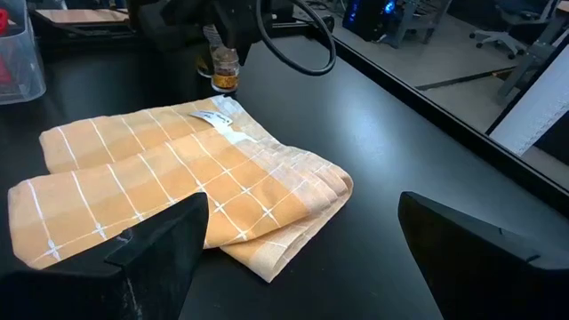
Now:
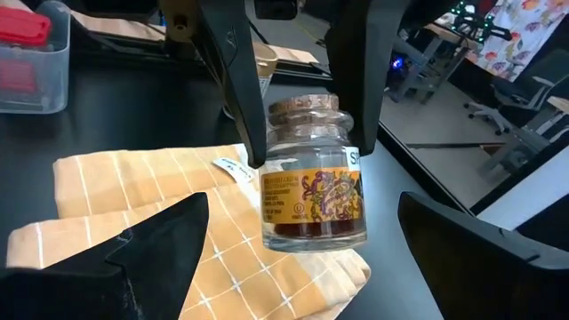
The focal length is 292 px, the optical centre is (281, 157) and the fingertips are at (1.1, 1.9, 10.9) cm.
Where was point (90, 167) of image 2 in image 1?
[73, 134]
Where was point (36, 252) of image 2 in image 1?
[32, 202]
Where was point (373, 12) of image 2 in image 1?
out of view
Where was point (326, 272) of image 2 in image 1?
[304, 182]
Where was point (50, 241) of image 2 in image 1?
[43, 192]
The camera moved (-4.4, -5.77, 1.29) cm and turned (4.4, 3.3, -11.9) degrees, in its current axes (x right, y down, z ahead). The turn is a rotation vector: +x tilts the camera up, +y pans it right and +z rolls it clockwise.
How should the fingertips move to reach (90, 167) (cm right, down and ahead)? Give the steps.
Same point in image 1: (73, 134)
Lens distortion: small
Corrected for the turn = (73, 134) rotated by (-4.4, -3.3, 11.9) degrees = (56, 110)
Parallax in y = 110 - 167 = -57 px
Pixels from centre = 110 - 157 = -47 px
Depth = (focal length · move down - pixels from centre · move ahead) / parallax = (292 · (-5.77) - (-47) · 1.29) / (-57) = (-1684.84 - (-60.63)) / (-57) = -1624.21 / (-57) = 28.5 cm
Right of the camera ≈ -19.0 cm
Down from the camera ≈ 1.0 cm
From the fingertips = (right, down, depth) - fingertips = (-19.0, 1.0, 28.5) - (1.1, 1.9, 10.9) = (-20.1, -0.9, 17.6) cm
If I closed now, would that point be between the fingertips? no
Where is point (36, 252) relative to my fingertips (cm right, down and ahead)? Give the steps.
Same point in image 1: (32, 202)
Lens distortion: small
Corrected for the turn = (32, 202) rotated by (-4.4, -3.3, 11.9) degrees = (-7, 170)
Parallax in y = 170 - 252 = -82 px
Pixels from centre = 170 - 157 = 13 px
Depth = (focal length · move down - pixels from centre · move ahead) / parallax = (292 · (-5.77) - 13 · 1.29) / (-82) = (-1684.84 - 16.77) / (-82) = -1701.61 / (-82) = 20.8 cm
Right of the camera ≈ -17.8 cm
Down from the camera ≈ 6.9 cm
From the fingertips = (right, down, depth) - fingertips = (-17.8, 6.9, 20.8) - (1.1, 1.9, 10.9) = (-18.9, 5.0, 9.9) cm
If I closed now, would that point be between the fingertips? no
